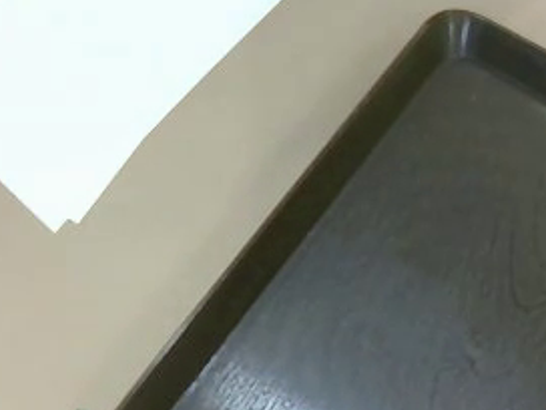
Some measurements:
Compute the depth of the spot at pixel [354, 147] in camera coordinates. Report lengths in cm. 45.9 centimeters.
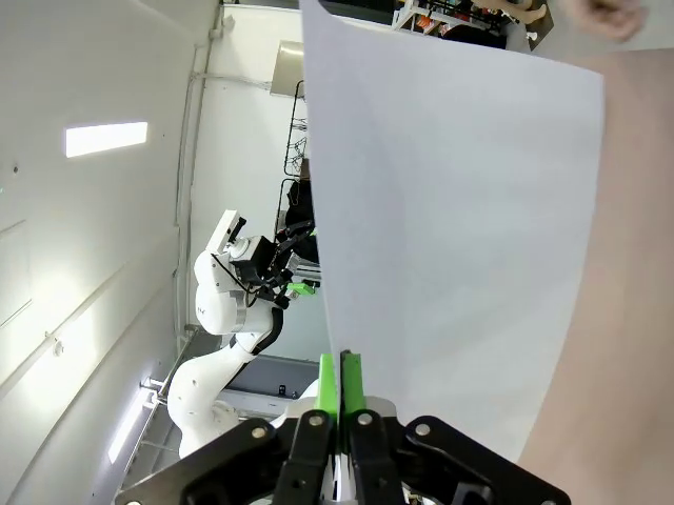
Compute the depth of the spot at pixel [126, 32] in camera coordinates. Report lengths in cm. 200.6 centimeters.
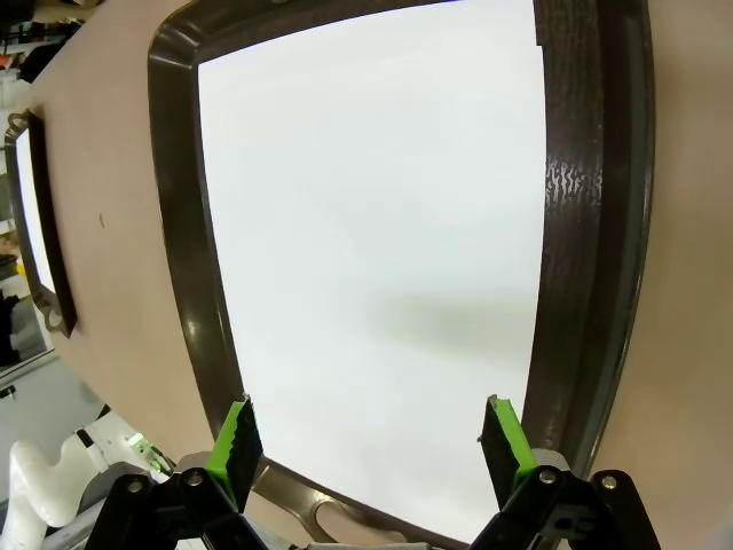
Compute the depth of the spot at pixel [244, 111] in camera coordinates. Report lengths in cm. 22.7 centimeters.
